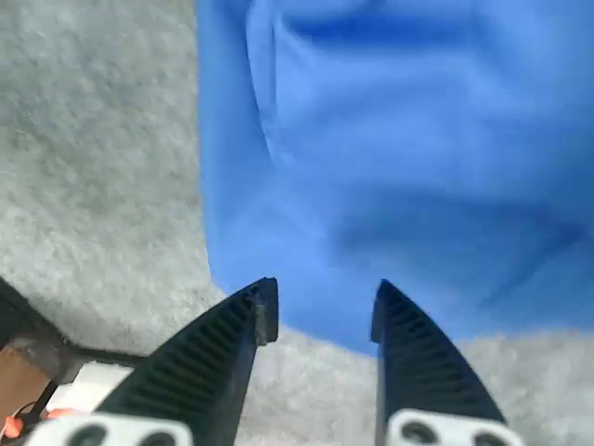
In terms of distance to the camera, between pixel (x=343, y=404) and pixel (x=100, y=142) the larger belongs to pixel (x=343, y=404).
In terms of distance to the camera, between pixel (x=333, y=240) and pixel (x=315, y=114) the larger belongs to pixel (x=333, y=240).
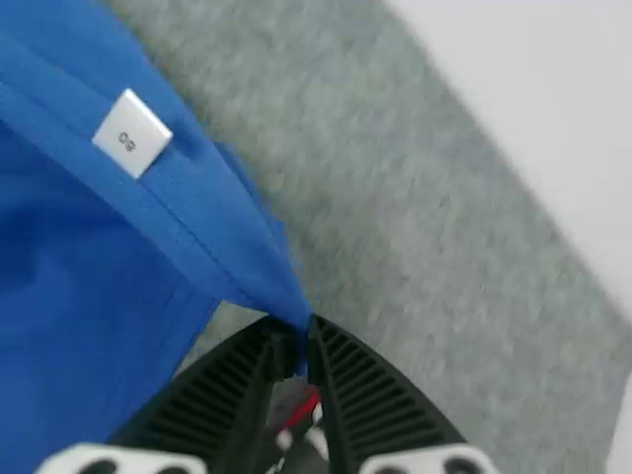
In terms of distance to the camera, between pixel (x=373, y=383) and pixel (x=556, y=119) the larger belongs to pixel (x=556, y=119).
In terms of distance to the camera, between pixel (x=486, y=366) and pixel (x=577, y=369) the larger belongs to pixel (x=577, y=369).
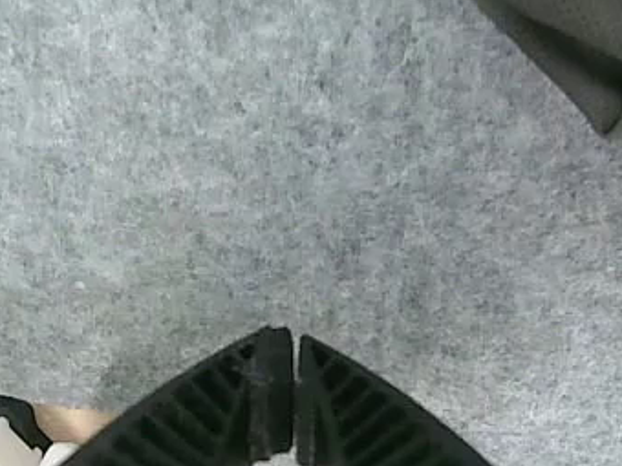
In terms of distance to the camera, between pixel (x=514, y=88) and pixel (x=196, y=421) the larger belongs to pixel (x=514, y=88).
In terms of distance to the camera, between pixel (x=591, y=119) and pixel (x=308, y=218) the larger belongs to pixel (x=308, y=218).
